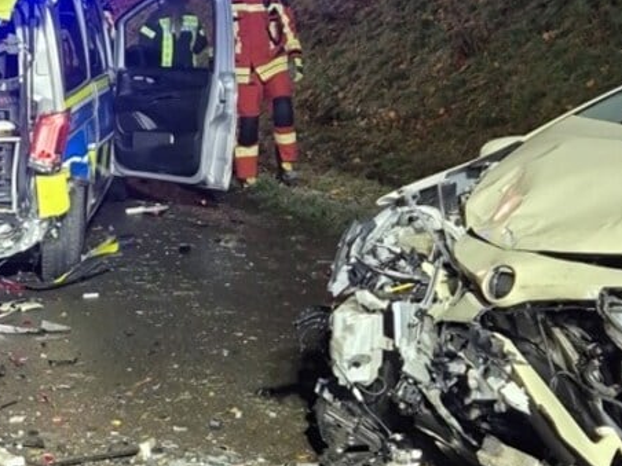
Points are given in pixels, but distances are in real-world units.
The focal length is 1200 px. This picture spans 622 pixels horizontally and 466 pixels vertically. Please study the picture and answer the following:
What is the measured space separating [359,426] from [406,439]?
0.84ft

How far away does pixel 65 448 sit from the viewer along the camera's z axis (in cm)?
464

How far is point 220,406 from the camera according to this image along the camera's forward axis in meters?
5.17

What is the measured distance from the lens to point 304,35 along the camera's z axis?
54.2 ft

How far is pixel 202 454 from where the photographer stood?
4638 millimetres

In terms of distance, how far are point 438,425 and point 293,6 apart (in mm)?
14440

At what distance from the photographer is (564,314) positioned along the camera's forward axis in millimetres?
3665

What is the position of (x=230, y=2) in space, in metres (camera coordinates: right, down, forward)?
(-0.60, -1.72, 8.97)

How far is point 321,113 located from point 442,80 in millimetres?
1437

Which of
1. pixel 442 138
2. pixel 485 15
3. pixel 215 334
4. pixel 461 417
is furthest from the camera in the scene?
pixel 485 15

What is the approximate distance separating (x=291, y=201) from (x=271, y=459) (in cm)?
538

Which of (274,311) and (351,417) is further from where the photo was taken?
(274,311)

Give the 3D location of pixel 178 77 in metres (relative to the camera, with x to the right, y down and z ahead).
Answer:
(-1.00, -1.17, 9.05)

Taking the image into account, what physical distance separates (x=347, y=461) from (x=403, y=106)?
28.8 feet

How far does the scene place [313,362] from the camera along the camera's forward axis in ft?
19.0

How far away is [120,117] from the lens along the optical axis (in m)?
9.32

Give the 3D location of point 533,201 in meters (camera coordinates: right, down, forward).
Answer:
(0.74, -0.11, 4.15)

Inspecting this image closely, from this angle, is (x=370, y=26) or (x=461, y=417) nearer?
(x=461, y=417)

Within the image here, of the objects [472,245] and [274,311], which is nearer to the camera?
[472,245]

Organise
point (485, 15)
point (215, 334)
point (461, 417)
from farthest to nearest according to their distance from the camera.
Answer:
1. point (485, 15)
2. point (215, 334)
3. point (461, 417)

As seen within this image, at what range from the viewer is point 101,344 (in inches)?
235

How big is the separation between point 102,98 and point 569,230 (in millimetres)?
5128

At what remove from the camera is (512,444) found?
3.88m
